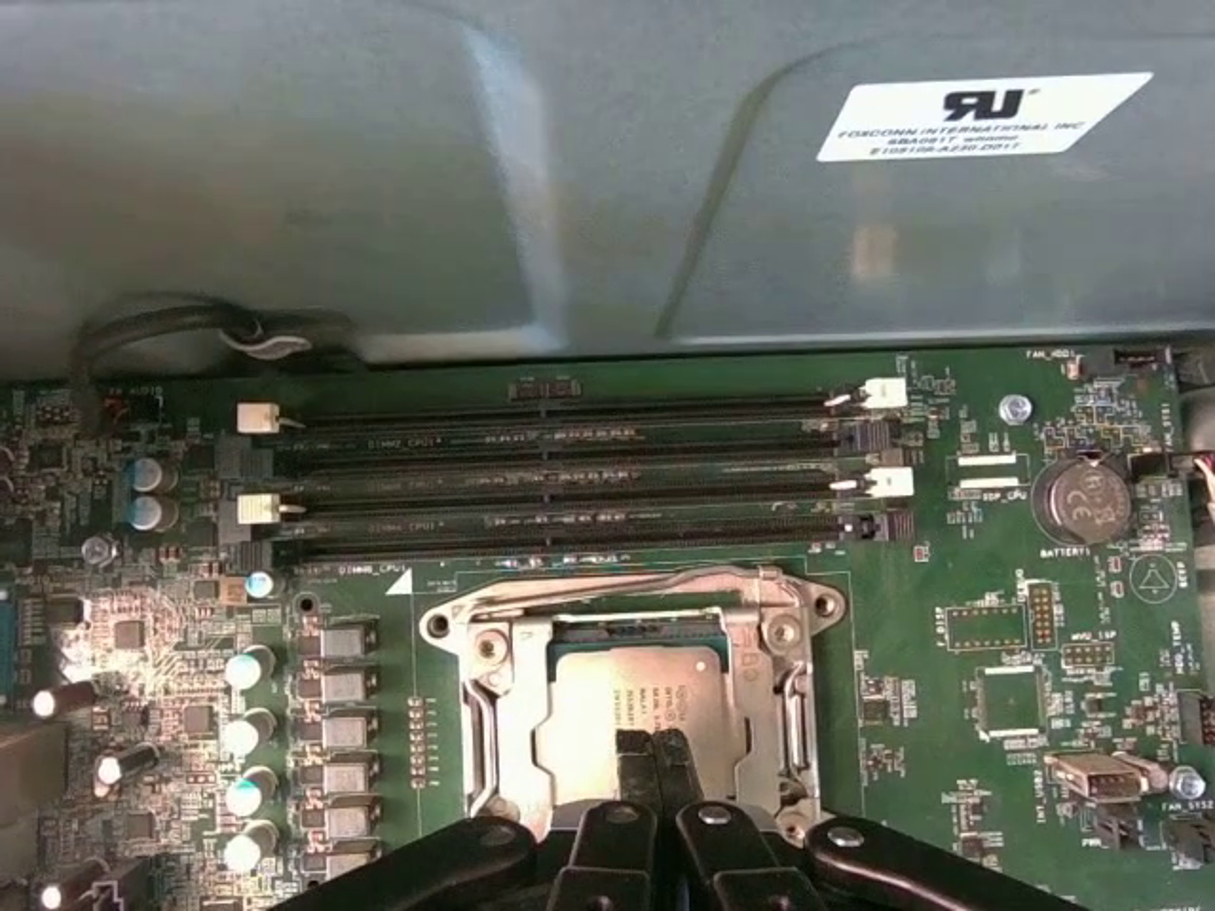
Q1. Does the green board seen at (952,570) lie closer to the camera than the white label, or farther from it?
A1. farther

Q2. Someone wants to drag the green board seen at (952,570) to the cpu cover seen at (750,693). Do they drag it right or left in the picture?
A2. left

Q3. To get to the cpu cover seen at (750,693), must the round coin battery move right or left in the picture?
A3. left

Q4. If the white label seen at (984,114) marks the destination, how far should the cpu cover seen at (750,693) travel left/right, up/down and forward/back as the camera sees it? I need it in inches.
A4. right 0.3 in, up 3.6 in, back 3.7 in

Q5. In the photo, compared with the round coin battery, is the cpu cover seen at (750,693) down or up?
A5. down

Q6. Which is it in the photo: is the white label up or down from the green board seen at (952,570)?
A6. up

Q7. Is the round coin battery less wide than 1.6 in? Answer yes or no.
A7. yes

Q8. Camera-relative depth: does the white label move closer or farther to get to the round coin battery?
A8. farther

